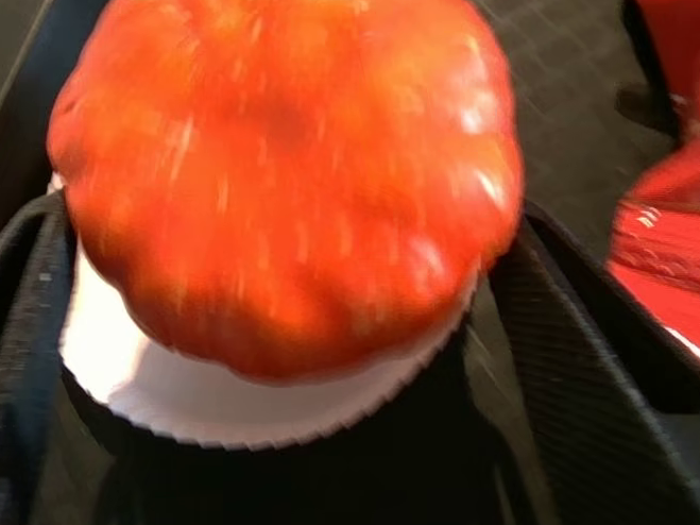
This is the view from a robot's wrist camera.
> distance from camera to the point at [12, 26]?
6.9 in.
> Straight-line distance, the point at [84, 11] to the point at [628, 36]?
6.3 in.
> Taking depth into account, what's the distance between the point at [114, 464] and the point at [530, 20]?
6.8 in.
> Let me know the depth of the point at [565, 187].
7.5 in.
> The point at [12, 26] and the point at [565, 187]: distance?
6.1 in.
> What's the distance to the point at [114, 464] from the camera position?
6.3 in.
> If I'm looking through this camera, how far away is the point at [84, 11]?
7.7 in.
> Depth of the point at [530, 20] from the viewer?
8.4 in.
